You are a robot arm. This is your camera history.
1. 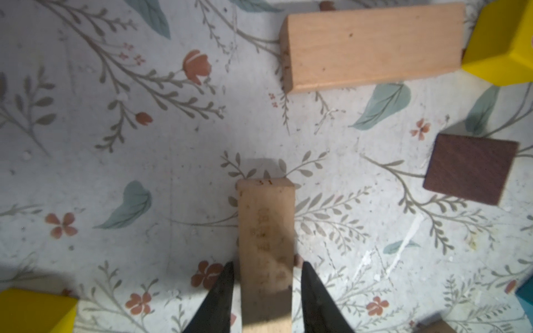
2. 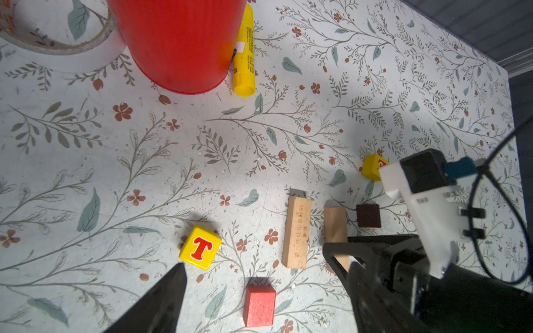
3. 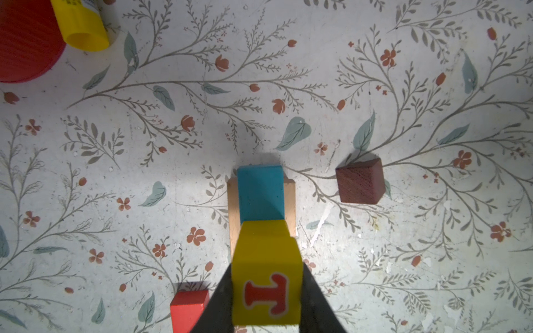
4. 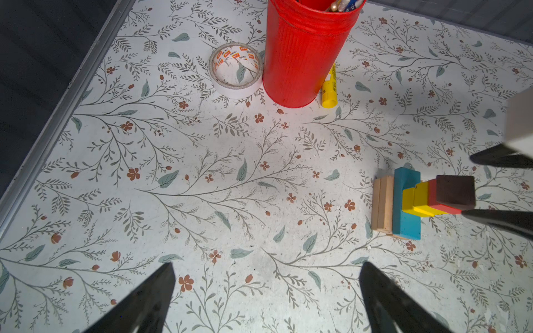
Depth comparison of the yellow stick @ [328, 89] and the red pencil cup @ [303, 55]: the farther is the yellow stick.
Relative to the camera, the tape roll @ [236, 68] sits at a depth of 343 millimeters.
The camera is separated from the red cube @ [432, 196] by 213 millimeters.
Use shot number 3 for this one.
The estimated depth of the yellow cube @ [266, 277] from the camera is 78 millimeters.
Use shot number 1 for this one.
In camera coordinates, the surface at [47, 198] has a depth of 80 millimeters.
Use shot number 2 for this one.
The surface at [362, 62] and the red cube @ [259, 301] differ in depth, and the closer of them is the red cube @ [259, 301].
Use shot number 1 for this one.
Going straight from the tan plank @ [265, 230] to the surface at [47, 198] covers 95 millimeters.
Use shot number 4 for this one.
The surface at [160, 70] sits 328 millimeters from the camera.
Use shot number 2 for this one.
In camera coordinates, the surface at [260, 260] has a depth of 214 millimeters.
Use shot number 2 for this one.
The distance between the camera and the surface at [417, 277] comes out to 136 millimeters.
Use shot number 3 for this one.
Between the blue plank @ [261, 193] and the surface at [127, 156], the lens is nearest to the blue plank @ [261, 193].
